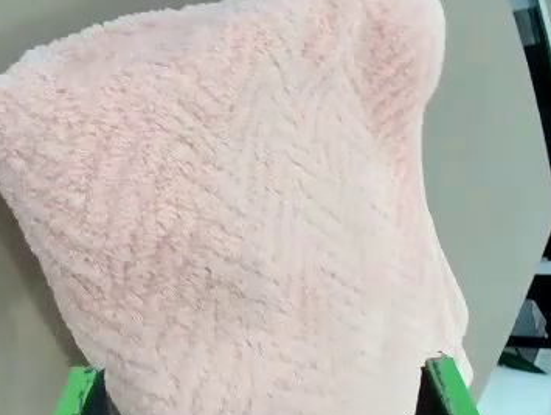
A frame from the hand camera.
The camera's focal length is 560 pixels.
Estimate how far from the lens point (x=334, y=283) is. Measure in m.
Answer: 0.215 metres
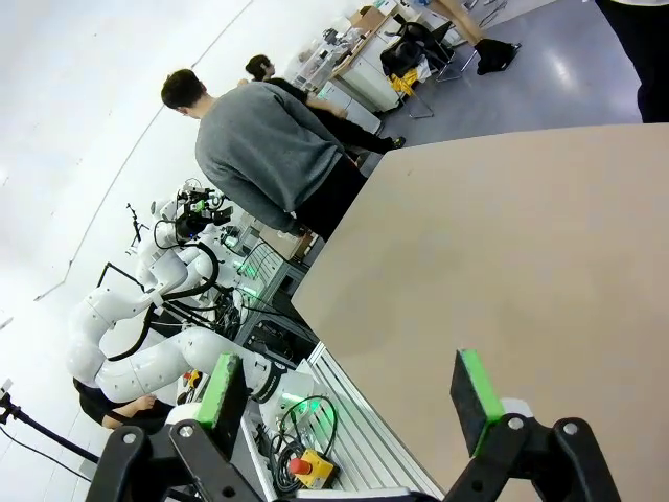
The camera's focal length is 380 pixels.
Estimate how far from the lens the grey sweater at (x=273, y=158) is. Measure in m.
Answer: 1.408 metres
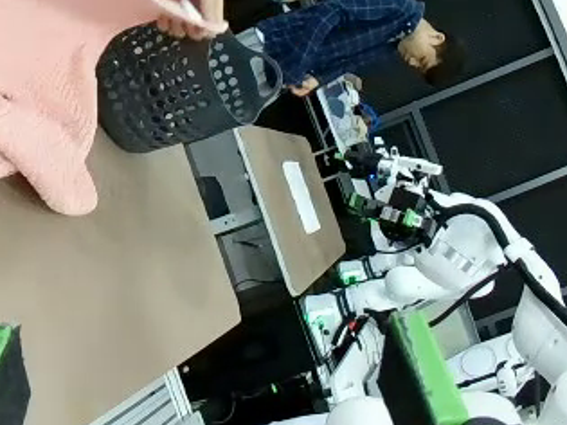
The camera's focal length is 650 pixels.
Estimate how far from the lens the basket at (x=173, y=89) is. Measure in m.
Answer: 0.897 metres
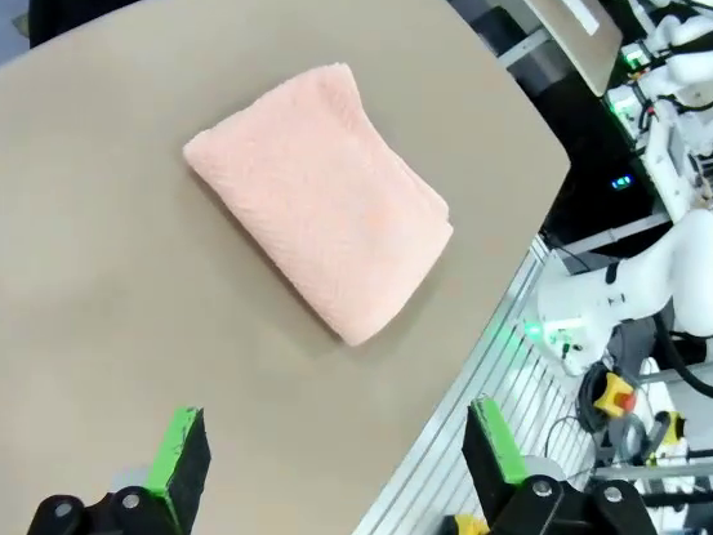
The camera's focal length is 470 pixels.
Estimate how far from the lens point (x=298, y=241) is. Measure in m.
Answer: 0.423 metres
